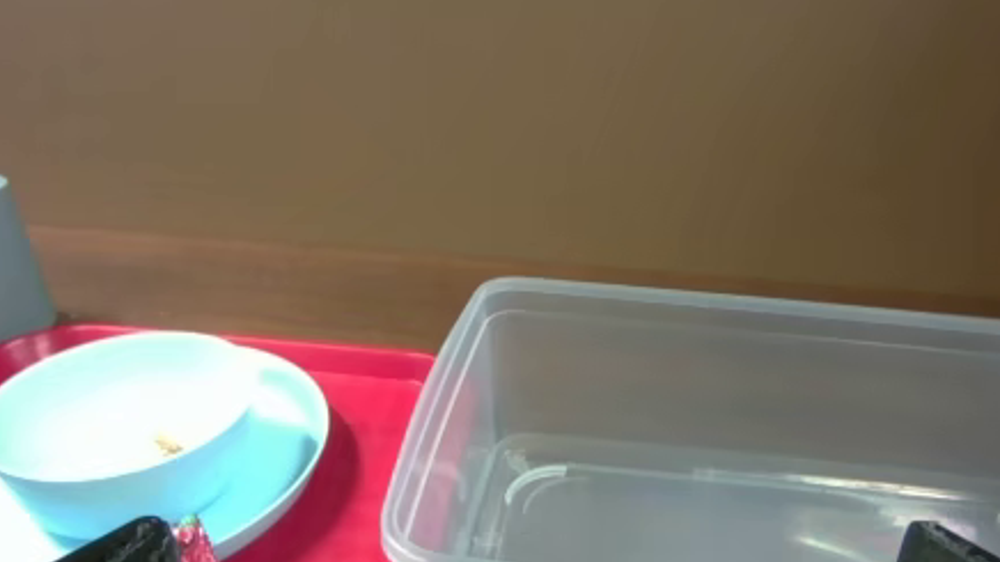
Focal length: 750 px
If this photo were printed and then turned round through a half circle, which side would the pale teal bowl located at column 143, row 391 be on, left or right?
right
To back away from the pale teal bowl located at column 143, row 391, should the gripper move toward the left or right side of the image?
right
